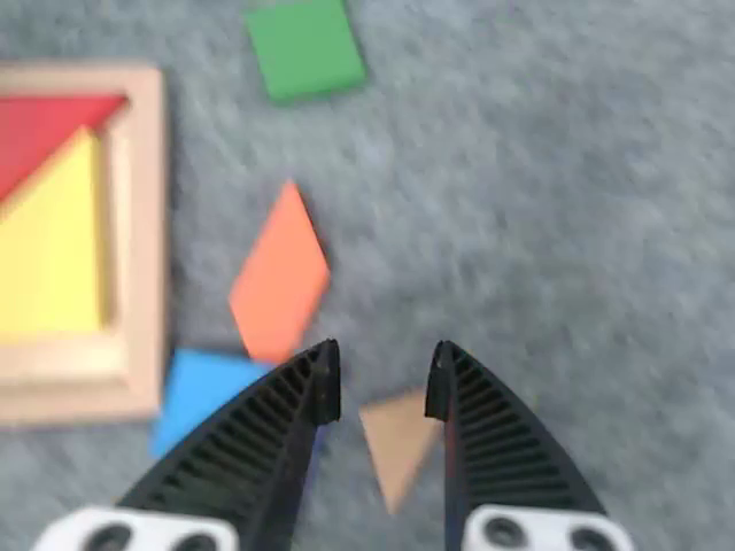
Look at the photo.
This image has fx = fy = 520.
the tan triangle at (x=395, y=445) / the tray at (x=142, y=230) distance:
11.0 centimetres
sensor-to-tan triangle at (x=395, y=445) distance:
17.0 centimetres
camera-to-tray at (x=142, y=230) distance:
17.3 centimetres
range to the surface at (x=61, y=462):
16.7 centimetres
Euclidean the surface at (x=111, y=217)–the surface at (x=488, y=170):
13.6 centimetres
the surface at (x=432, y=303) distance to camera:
18.6 centimetres
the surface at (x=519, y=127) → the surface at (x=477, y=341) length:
8.4 centimetres
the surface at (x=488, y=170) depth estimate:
19.5 centimetres
